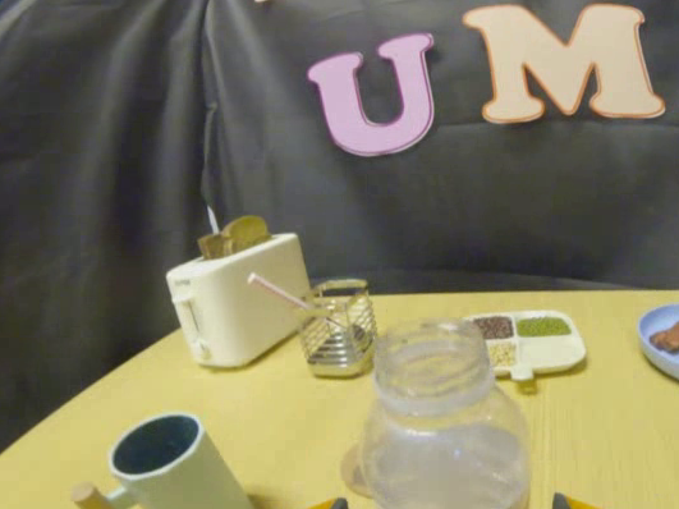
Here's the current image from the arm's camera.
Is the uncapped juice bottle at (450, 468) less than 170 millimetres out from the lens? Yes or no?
Yes

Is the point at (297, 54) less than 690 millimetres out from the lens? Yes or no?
No

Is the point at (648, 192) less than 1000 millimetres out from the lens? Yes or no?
Yes

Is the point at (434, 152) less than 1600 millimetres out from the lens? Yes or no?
Yes

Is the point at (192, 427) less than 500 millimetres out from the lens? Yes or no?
Yes

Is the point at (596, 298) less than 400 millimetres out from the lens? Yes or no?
No

